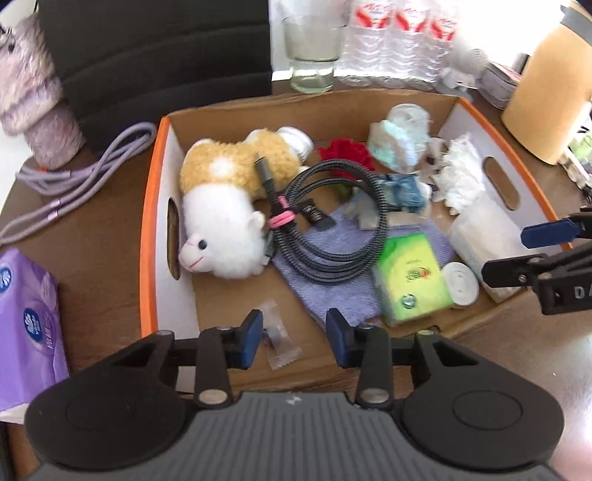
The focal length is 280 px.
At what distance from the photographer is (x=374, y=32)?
28.4cm

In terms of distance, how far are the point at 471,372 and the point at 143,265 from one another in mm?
160

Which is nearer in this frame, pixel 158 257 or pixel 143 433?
pixel 143 433

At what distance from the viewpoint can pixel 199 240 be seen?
0.18 meters

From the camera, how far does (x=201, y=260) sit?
17.8cm

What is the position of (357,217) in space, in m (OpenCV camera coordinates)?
(0.051, -0.025, 0.220)

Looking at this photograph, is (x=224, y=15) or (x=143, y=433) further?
(x=224, y=15)

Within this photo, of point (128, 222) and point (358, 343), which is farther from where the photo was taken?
point (128, 222)

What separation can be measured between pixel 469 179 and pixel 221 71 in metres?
0.29

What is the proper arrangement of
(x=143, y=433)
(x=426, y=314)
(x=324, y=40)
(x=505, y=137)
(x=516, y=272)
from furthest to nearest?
(x=505, y=137)
(x=324, y=40)
(x=426, y=314)
(x=516, y=272)
(x=143, y=433)

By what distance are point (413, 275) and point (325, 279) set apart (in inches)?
2.58

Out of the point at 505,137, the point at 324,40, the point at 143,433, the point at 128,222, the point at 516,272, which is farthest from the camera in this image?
the point at 505,137

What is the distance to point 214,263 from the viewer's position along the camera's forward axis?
17.7 centimetres

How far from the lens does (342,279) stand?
195 millimetres

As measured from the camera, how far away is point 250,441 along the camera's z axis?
45 millimetres

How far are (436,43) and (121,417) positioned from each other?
50.7 centimetres

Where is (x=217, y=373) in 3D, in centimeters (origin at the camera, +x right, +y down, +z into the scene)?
(-2.1, 3.5, 6.9)

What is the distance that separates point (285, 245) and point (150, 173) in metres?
0.11

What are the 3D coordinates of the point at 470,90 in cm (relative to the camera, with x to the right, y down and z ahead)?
(36.5, -32.8, 41.9)

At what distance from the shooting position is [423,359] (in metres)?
0.07

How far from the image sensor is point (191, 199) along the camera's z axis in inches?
7.52

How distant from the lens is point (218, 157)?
0.653 feet

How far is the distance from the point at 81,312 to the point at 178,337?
0.13m
